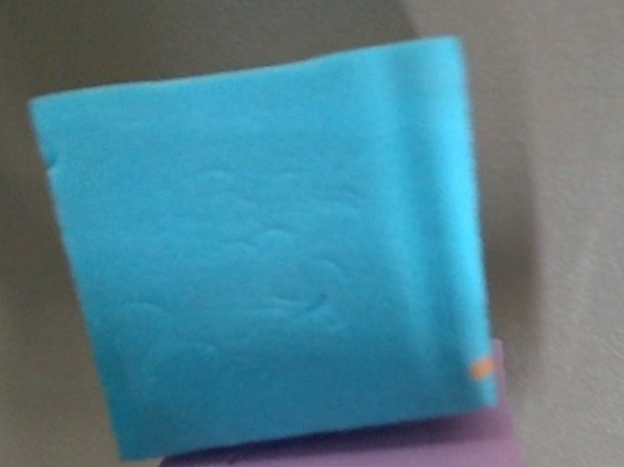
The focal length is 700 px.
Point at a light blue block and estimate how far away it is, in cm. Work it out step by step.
Pixel: (270, 230)
Edges: (76, 280), (478, 221)
Size in the image = sqrt((478 - 76)^2 + (280 - 221)^2) = 406 px
Real size ≈ 6.0 cm
Depth = focal length * real size / size in the image = 700 * 6.0 / 406 = 10.3 cm
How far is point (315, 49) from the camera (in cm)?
15.7
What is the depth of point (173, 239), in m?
0.10
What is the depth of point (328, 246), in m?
0.10
